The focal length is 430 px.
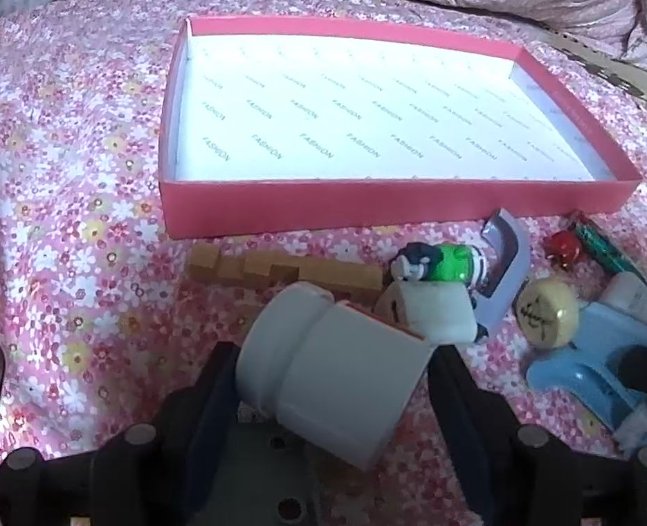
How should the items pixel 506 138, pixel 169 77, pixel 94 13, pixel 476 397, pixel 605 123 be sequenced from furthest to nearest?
pixel 94 13 → pixel 605 123 → pixel 506 138 → pixel 169 77 → pixel 476 397

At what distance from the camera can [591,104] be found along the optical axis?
30.6cm

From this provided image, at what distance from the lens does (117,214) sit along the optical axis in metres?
0.179

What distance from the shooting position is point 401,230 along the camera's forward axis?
0.198 m

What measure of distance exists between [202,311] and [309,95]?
160mm

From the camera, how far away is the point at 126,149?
0.675ft

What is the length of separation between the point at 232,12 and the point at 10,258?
0.345 m

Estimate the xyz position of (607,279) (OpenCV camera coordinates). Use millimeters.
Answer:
(161, 11, 202)

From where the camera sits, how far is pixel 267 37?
0.269m

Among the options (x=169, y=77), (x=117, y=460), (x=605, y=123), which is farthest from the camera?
(x=605, y=123)

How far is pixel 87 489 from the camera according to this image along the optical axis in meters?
0.065

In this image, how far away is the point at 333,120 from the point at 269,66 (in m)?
0.074

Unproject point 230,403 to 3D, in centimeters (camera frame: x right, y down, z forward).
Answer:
(-2.4, 3.6, 10.4)

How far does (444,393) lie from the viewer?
101 millimetres

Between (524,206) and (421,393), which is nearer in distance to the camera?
(421,393)

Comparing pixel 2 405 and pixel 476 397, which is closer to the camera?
pixel 476 397

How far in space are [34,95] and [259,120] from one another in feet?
0.527

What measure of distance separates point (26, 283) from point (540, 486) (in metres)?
0.191

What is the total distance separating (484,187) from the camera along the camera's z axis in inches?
7.17

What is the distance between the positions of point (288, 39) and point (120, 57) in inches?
4.97

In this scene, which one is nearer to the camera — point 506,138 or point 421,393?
point 421,393

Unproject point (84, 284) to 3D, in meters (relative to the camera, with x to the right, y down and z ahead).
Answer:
(-0.099, 0.010, 0.156)

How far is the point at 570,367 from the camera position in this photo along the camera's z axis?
15.0cm
